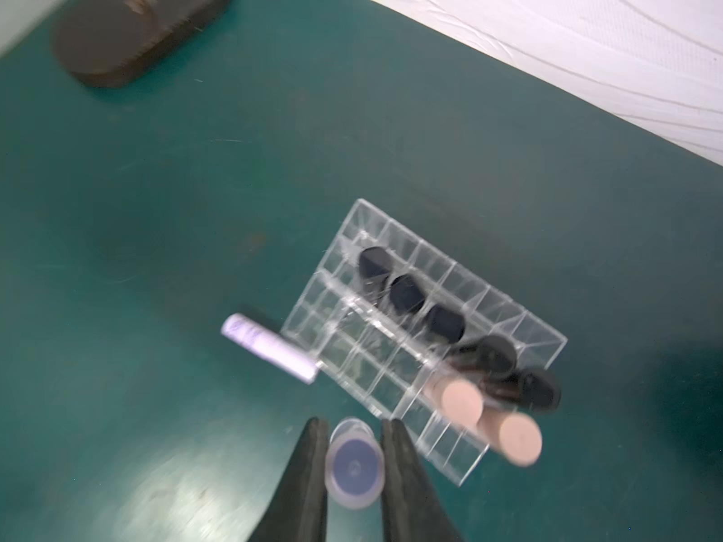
Query: Could you estimate how far the spot at (9,31) is from the camera?
Result: 0.345 metres
Query: Could you estimate how far the spot at (530,490) is from the camera?
Result: 0.221 metres
Query: Could you estimate how far the spot at (51,143) is from the camera?
Result: 0.304 metres
Query: Could you estimate how far the spot at (415,32) is from the camera?
Result: 0.343 metres
Query: Could you estimate how far the spot at (157,497) is from the camera?
Result: 0.217 metres
Query: Could you estimate how far the spot at (450,440) is from the camera?
Result: 0.230 metres
